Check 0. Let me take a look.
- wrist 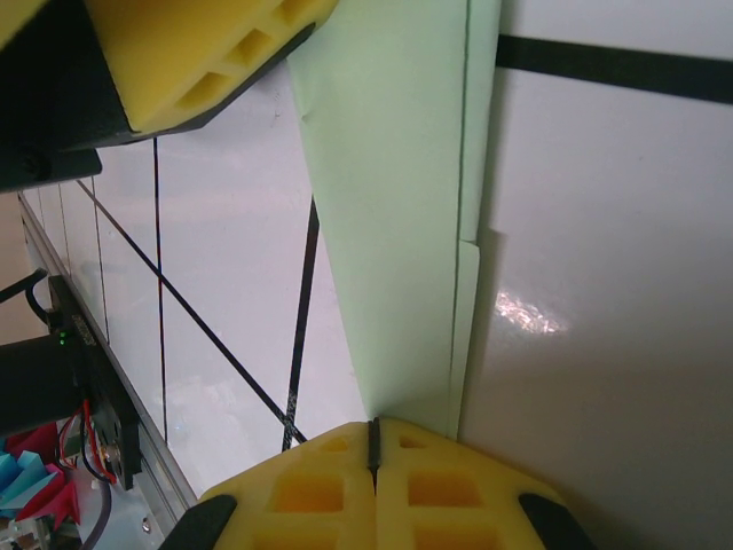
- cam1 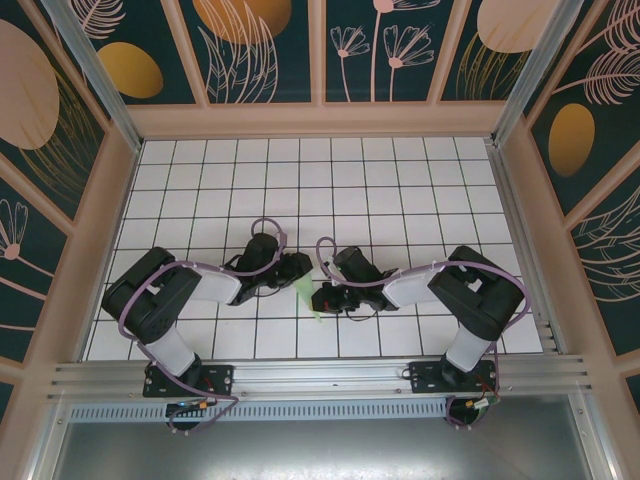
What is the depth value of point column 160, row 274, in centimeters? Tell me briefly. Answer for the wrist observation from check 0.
Roughly 18.9 centimetres.
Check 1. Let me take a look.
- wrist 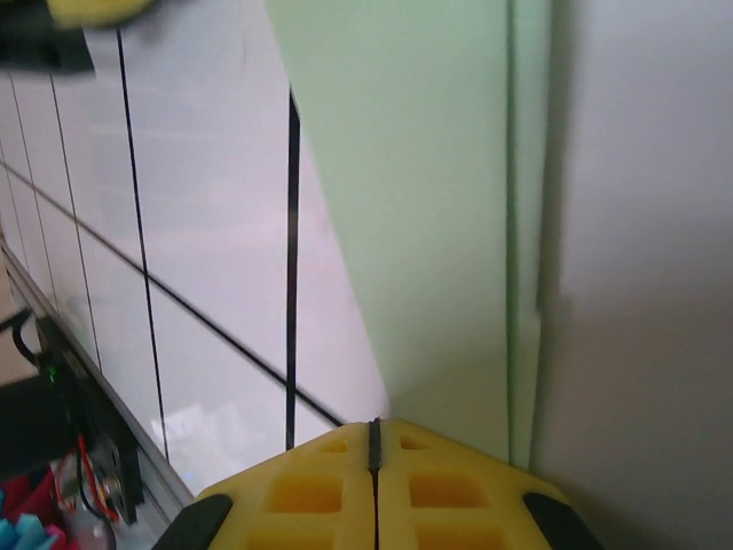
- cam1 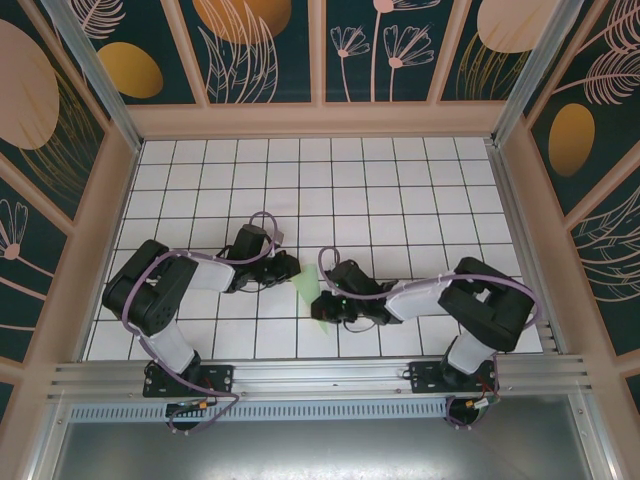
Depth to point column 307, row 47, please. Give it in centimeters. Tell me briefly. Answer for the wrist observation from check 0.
8.8 centimetres, roughly.
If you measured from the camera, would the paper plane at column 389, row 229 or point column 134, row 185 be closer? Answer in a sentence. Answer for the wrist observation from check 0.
Pretty sure it's the paper plane at column 389, row 229.
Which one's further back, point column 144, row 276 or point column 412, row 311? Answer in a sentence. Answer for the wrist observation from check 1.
The more distant is point column 144, row 276.
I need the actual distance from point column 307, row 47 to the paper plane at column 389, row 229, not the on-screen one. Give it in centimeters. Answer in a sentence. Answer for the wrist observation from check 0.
That's roughly 4.0 centimetres.
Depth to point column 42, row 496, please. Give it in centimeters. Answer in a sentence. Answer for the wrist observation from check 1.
The depth is 62.7 centimetres.
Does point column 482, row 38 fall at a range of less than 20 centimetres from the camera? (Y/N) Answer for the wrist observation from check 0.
Y.
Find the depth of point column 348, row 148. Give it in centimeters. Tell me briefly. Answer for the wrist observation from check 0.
8.6 centimetres or so.
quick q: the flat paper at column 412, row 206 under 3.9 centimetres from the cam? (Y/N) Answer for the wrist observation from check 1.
N.
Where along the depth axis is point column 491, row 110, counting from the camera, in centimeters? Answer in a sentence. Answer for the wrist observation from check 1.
I'd say 6.4 centimetres.
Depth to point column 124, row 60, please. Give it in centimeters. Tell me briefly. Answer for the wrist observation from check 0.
Roughly 7.3 centimetres from the viewpoint.
